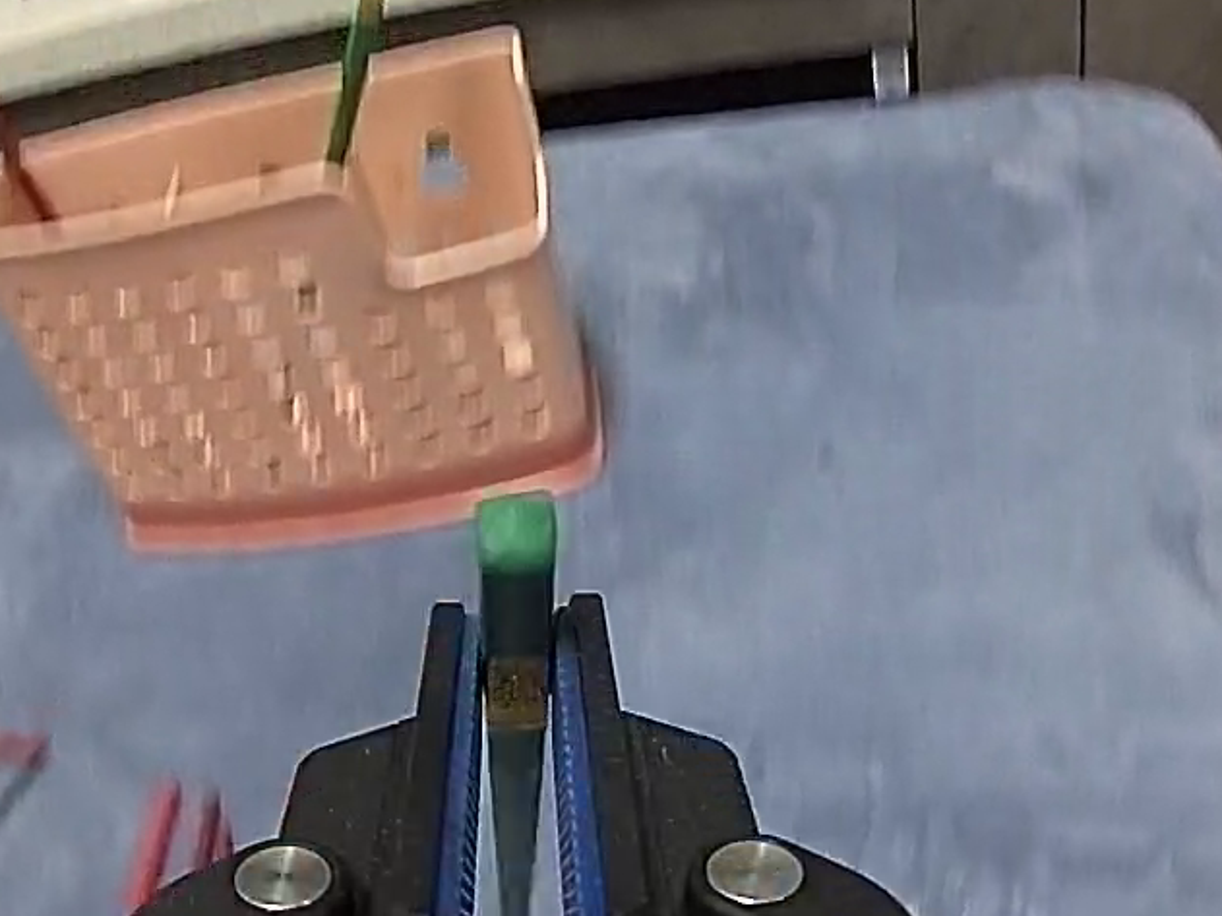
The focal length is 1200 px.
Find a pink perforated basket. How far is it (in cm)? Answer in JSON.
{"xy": [272, 343], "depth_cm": 37.2}
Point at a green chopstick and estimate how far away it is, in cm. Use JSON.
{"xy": [357, 62], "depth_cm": 36.4}
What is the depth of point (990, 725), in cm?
31.4
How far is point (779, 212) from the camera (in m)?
0.516
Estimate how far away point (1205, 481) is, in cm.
35.6
